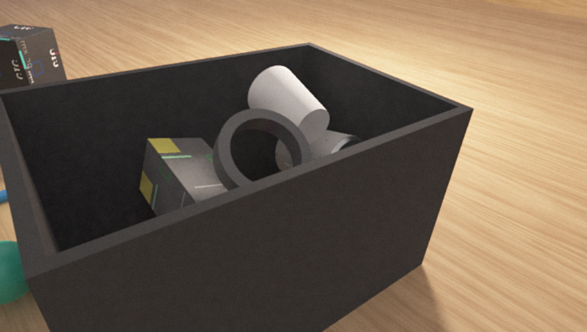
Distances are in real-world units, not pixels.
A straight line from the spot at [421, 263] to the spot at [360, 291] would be 119mm long.
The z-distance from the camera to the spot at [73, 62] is 1059mm.
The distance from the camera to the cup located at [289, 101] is 443mm.
